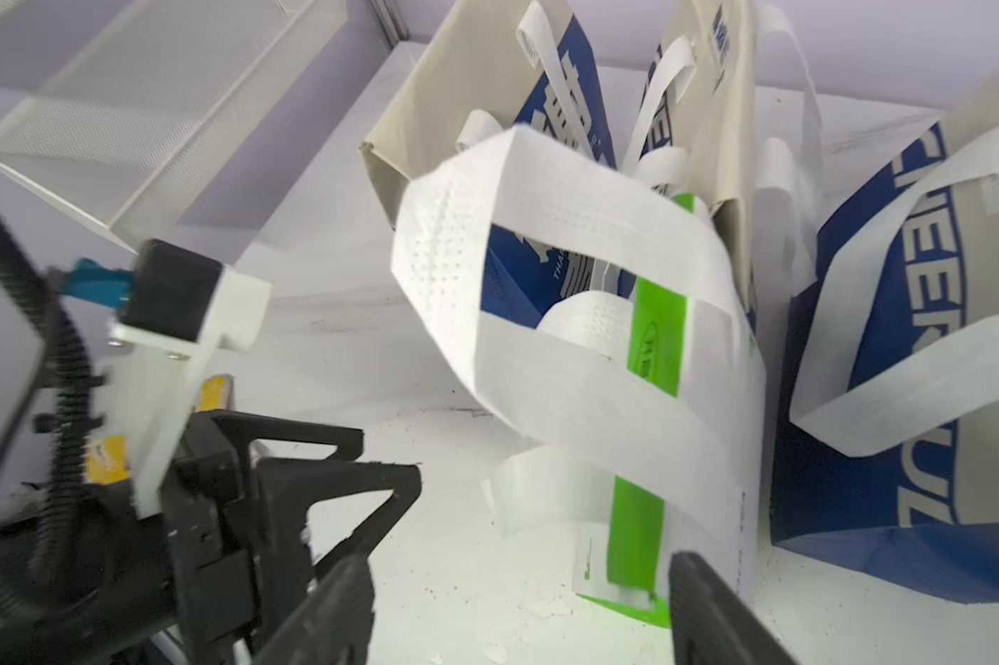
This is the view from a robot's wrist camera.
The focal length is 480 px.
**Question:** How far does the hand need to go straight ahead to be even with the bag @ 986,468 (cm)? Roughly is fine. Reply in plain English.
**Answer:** The fingertips would come level with the bag @ 986,468 after a forward move of 6 cm.

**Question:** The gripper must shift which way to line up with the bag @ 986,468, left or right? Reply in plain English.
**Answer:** The side of the gripper that the bag @ 986,468 is on is the right.

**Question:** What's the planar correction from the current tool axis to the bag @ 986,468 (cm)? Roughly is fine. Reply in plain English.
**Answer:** In the end effector's frame, pointing the fingers straight at the bag @ 986,468 calls for a shift of 17 cm to the right and 3 cm down.

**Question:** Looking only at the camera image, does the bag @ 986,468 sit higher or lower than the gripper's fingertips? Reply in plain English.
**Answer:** The bag @ 986,468 is higher in the camera image.

